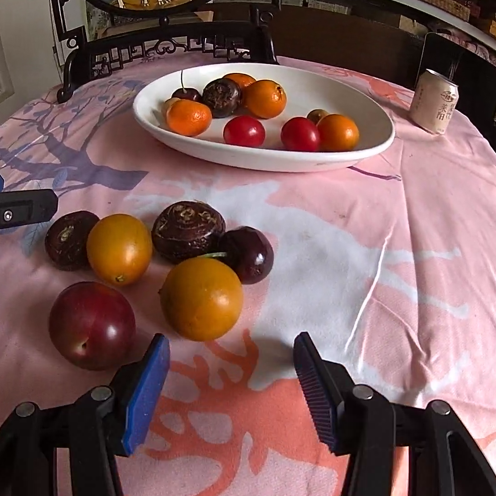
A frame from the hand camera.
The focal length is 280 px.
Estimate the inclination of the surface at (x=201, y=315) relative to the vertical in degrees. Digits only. 44
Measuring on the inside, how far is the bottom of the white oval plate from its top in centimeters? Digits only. 3
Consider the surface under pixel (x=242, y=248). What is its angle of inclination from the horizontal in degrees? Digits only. 10
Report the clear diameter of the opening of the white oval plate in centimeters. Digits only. 24
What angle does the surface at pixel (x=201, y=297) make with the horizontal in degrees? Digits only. 25
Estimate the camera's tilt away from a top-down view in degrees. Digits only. 39
